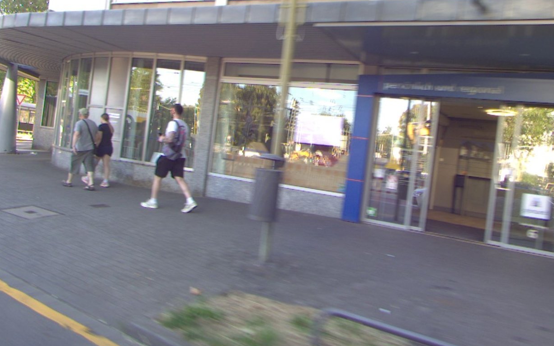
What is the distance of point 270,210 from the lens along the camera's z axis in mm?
5193

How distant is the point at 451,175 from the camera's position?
12712mm

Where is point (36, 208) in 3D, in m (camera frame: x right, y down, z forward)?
(-3.93, 0.56, 7.71)

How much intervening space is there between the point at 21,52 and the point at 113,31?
5.89m

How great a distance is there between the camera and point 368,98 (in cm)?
818

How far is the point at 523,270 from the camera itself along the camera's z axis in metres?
6.11

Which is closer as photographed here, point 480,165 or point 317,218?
point 317,218

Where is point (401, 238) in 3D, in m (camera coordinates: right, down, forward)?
(2.10, 1.06, 7.40)

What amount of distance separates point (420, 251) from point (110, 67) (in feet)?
28.0

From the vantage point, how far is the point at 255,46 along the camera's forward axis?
334 inches

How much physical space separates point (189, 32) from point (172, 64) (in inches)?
118

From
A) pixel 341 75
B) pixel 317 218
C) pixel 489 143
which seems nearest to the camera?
pixel 317 218

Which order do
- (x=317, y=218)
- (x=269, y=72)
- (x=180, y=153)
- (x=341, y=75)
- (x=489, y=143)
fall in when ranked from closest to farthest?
(x=180, y=153) → (x=317, y=218) → (x=341, y=75) → (x=269, y=72) → (x=489, y=143)

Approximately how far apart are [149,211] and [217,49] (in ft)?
11.0

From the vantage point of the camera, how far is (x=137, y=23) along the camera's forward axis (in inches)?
319

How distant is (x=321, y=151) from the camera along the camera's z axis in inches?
383

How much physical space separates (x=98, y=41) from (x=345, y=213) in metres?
6.48

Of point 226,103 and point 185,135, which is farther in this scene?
point 226,103

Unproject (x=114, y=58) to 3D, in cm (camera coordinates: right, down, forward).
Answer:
(-394, -270, 1118)

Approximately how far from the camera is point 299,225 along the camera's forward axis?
312 inches

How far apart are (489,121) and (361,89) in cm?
596

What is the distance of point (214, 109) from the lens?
10073mm

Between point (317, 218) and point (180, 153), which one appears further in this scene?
point (317, 218)
